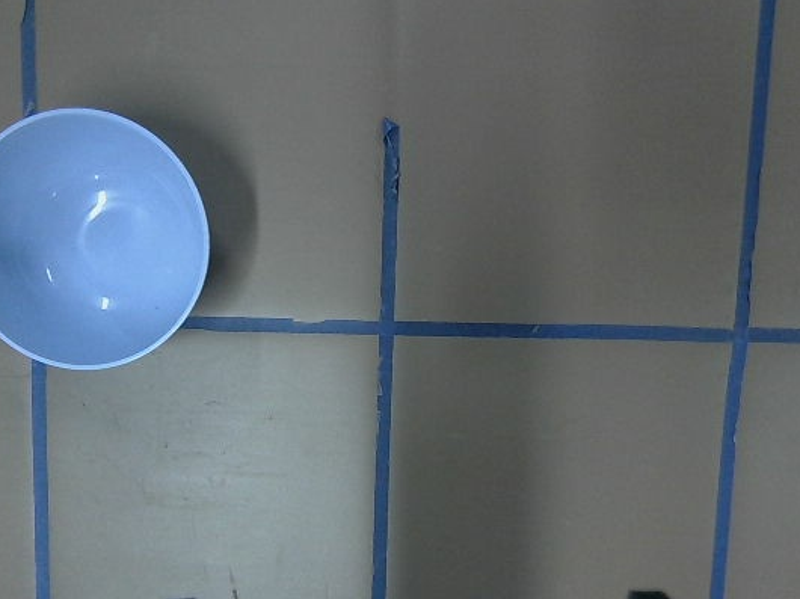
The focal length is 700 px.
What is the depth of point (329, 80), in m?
0.468
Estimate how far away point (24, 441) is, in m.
0.494
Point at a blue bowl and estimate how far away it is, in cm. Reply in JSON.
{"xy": [82, 245], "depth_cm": 47.0}
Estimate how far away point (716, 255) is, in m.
0.477
